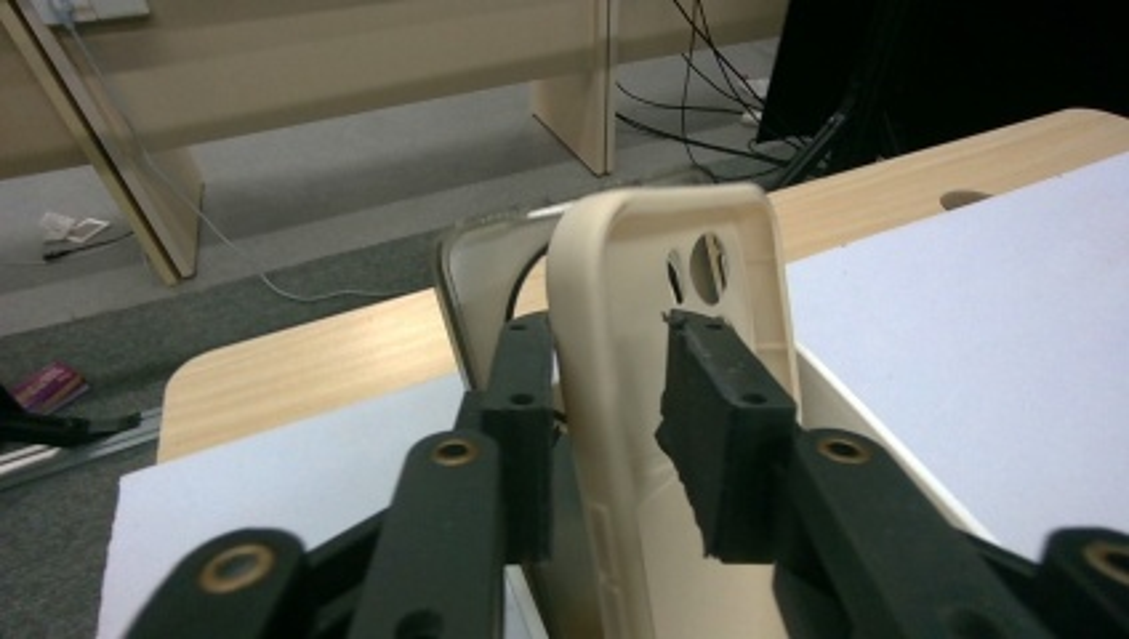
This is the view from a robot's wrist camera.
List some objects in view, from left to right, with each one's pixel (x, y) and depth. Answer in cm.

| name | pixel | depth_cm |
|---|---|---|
| white power adapter | [54, 227] | 164.5 |
| white paper sheet | [312, 477] | 24.8 |
| white power adapter | [757, 86] | 190.4 |
| black computer monitor | [962, 67] | 115.6 |
| white paper sheet | [991, 339] | 29.7 |

